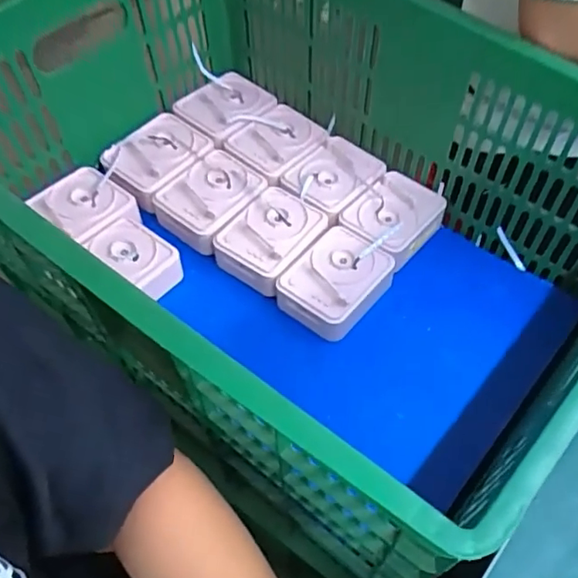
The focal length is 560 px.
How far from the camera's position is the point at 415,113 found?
819 millimetres

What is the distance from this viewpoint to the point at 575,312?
0.674m

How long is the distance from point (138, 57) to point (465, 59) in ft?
1.371

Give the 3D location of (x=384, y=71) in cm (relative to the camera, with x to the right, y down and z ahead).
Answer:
(12.7, -27.2, 76.5)

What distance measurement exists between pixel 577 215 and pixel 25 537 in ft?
2.053

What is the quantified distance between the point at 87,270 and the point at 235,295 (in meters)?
0.292

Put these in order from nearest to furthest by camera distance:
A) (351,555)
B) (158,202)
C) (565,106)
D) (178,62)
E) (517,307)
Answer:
(351,555)
(565,106)
(517,307)
(158,202)
(178,62)

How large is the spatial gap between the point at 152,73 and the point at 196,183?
0.170 meters

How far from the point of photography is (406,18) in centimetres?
69.9

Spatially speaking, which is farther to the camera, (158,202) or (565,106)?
(158,202)

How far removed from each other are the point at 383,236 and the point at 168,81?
1.224 ft

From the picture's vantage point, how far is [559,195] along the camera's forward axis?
0.641m

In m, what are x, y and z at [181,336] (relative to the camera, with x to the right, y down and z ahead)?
(-0.072, 0.035, 0.389)

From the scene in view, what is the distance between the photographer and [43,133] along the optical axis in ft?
2.358

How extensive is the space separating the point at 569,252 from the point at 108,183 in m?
0.582

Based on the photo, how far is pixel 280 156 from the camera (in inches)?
30.64

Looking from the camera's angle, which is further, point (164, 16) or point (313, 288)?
point (164, 16)

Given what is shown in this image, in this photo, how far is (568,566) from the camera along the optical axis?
1.143 feet

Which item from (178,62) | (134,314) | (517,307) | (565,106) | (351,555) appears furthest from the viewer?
(178,62)

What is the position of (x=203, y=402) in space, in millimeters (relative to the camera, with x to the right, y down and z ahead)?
(-77, 107, 508)

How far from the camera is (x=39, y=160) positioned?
73.0 centimetres

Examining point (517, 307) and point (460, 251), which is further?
point (460, 251)

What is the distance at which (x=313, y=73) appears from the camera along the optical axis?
2.656 ft
